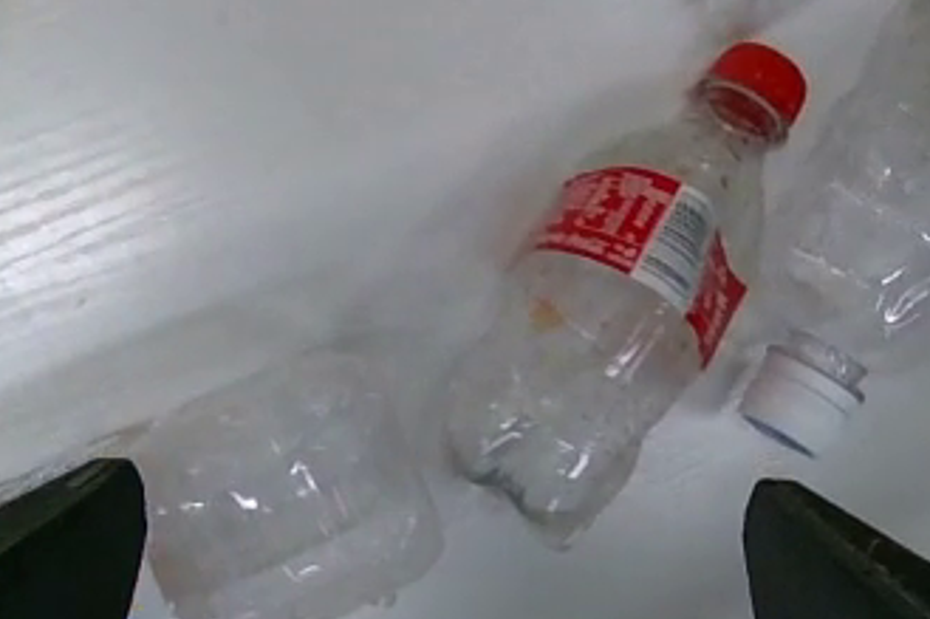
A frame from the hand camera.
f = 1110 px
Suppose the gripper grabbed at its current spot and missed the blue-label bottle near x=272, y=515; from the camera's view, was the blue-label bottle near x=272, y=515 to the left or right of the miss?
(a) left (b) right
a
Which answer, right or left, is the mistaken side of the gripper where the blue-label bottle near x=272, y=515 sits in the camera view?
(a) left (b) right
b
